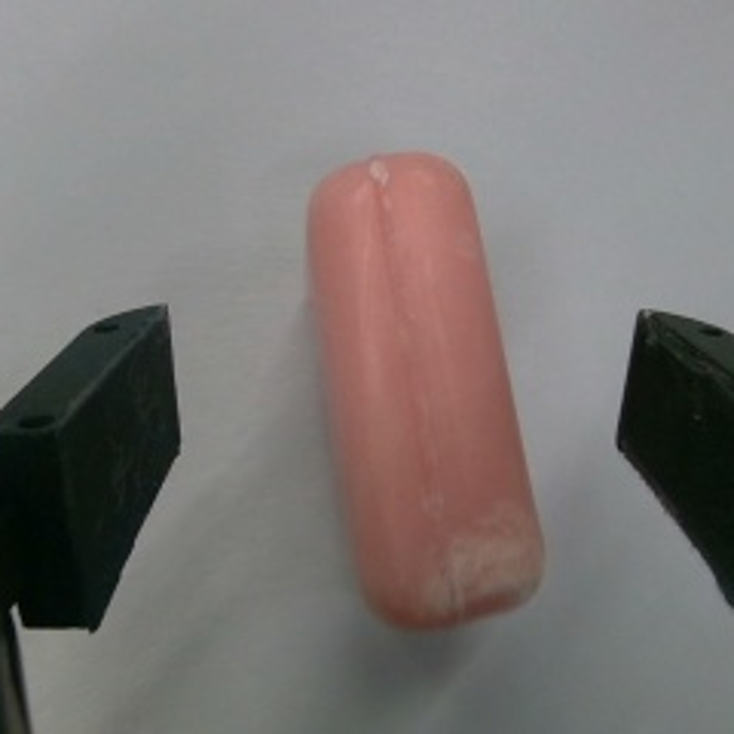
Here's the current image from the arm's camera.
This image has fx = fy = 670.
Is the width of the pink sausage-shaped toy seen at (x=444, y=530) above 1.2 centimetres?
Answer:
Yes.
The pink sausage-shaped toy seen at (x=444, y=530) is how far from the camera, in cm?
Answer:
9.7 centimetres.
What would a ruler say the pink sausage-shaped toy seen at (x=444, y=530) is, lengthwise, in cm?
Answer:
7.5 centimetres.
